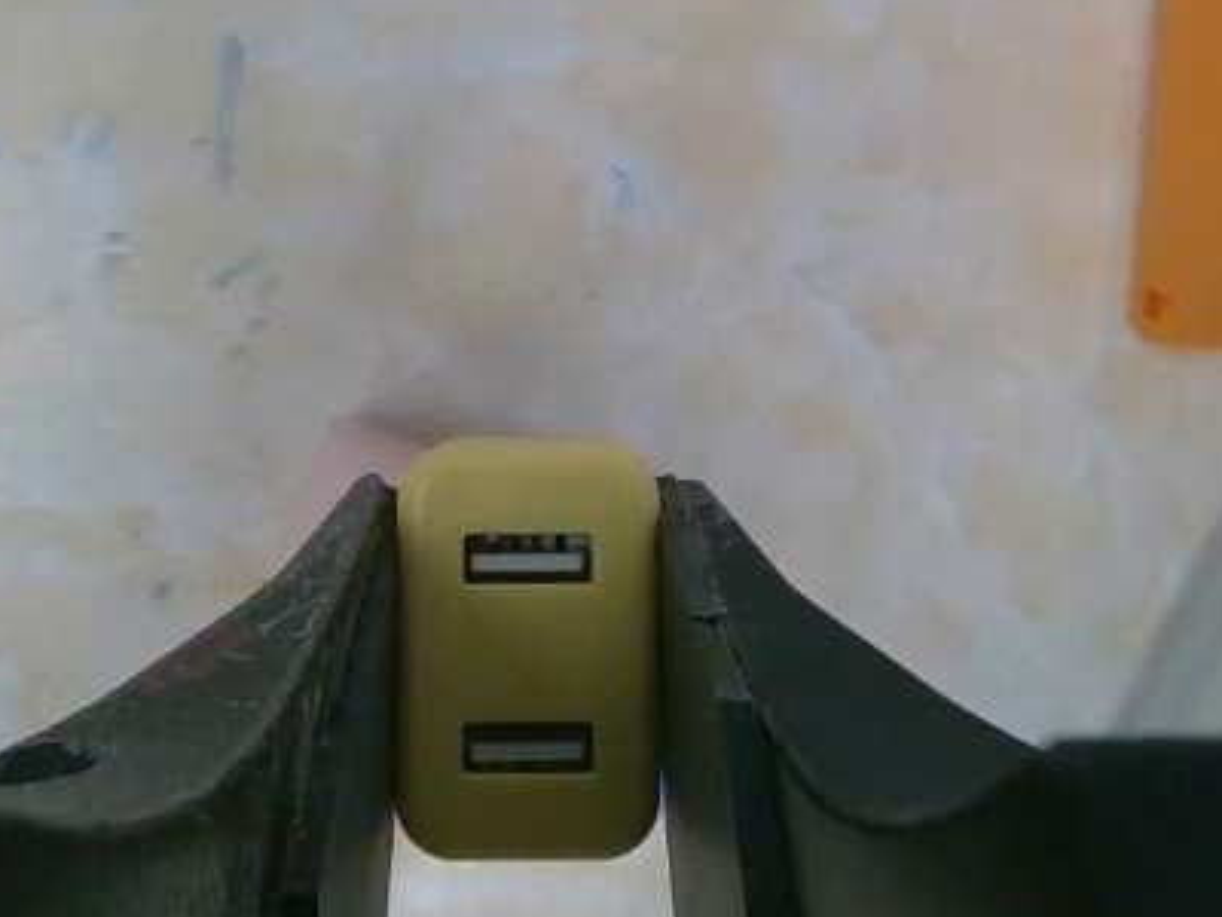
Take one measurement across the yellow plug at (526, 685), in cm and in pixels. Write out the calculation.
True span ≈ 4.0 cm
Edges: (525, 858), (529, 442)
Apparent span = √((529 - 525)² + (858 - 442)²) = 416 px
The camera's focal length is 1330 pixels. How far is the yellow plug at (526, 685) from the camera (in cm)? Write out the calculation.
Distance = focal length × true span / apparent span = 1330 × 4.0 / 416 = 12.8 cm
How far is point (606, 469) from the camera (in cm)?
12.7
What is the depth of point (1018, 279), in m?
0.238
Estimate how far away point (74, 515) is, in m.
0.212
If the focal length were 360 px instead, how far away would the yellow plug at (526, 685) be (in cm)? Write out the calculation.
Distance = focal length × true span / apparent span = 360 × 4.0 / 416 = 3.5 cm
